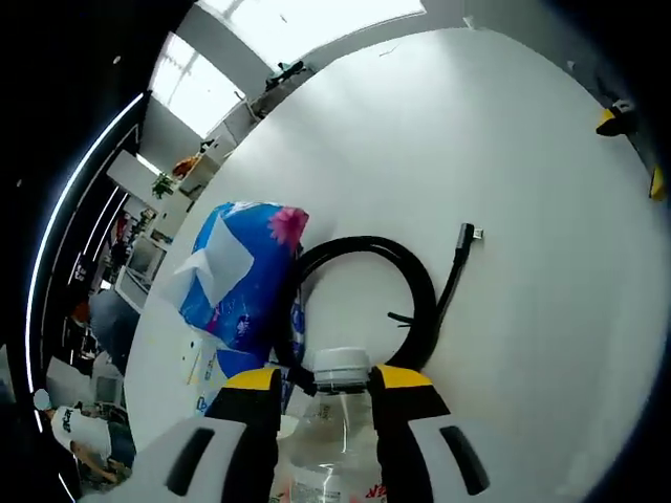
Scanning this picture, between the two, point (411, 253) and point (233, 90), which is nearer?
point (411, 253)

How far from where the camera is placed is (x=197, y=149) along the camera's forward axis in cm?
356.0

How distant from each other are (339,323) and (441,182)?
152mm

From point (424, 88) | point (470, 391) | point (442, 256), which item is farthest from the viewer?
point (424, 88)

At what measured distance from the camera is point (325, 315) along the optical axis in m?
0.175

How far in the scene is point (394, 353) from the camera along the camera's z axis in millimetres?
132

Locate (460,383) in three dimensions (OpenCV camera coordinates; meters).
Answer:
(0.076, 0.069, 0.102)

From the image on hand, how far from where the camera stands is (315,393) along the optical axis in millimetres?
137

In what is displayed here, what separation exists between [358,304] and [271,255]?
0.252ft

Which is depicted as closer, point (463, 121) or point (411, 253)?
point (411, 253)

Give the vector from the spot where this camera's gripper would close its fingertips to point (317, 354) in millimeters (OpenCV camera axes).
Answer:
(-6, -1, -7)

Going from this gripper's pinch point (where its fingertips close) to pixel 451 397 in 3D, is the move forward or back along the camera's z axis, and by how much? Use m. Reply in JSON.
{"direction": "back", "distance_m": 0.023}

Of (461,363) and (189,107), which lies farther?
(189,107)

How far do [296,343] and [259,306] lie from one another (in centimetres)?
4.1

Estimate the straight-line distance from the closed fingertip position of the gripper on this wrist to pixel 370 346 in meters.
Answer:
0.035

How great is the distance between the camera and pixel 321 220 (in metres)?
0.236

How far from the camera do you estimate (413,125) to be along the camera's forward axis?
23.4 cm

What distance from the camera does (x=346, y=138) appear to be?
301 mm

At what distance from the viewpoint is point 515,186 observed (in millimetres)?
129

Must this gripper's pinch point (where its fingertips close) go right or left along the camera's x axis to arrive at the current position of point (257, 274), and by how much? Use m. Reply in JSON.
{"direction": "left", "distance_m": 0.054}

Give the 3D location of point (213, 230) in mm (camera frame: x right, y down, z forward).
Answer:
(-100, -30, 167)

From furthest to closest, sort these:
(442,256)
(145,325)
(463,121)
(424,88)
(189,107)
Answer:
(189,107) → (145,325) → (424,88) → (463,121) → (442,256)

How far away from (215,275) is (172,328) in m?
0.325

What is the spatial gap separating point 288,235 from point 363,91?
17.43 inches

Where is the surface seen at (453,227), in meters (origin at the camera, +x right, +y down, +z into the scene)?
(0.093, -0.029, 0.150)

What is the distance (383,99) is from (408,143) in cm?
19.1

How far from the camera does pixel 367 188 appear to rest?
22.1 cm
